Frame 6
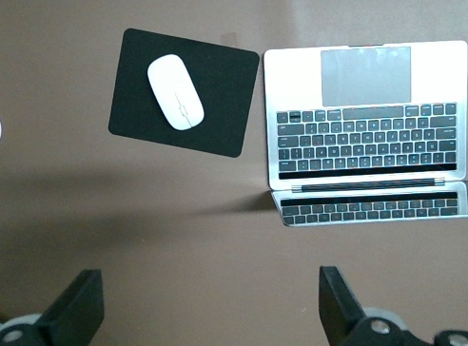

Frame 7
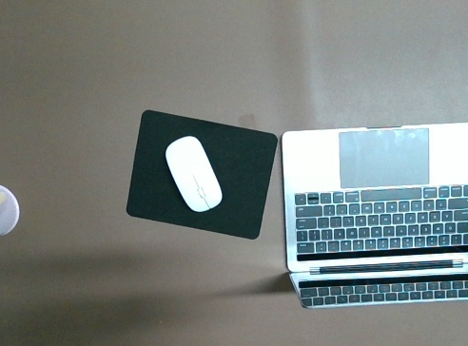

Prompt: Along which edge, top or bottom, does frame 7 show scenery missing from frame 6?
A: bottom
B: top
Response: B

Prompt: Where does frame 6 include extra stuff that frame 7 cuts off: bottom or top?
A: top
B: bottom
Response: B

